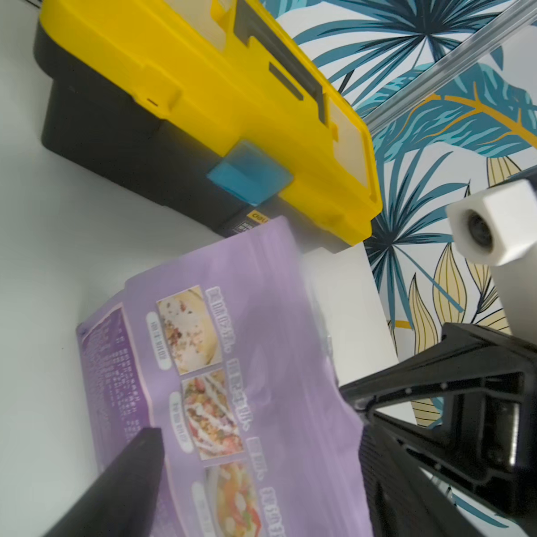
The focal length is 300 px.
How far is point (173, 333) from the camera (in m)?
0.170
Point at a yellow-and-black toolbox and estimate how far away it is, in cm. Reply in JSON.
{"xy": [203, 92], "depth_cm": 23.0}
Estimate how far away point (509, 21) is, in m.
0.547
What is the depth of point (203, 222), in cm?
39.4
